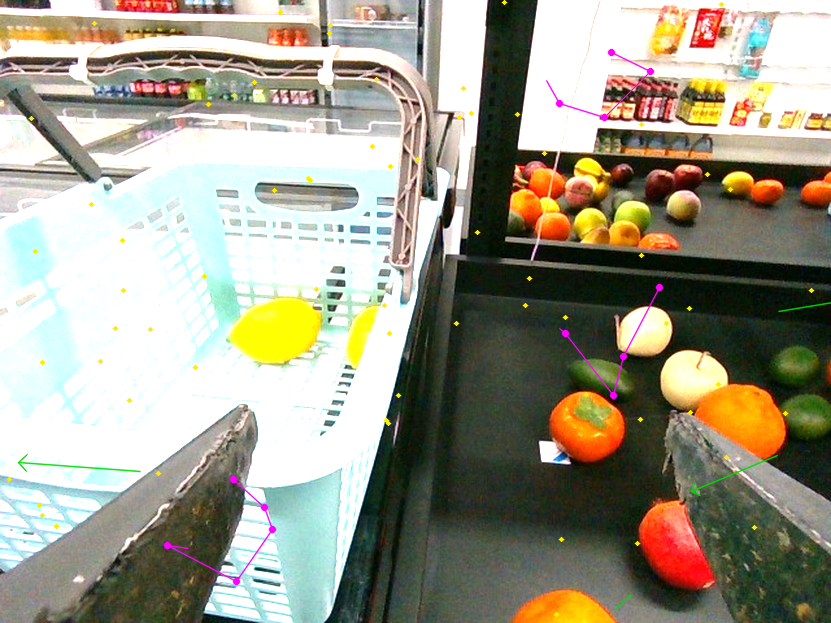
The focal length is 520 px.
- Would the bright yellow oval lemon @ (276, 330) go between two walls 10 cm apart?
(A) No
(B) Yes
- B
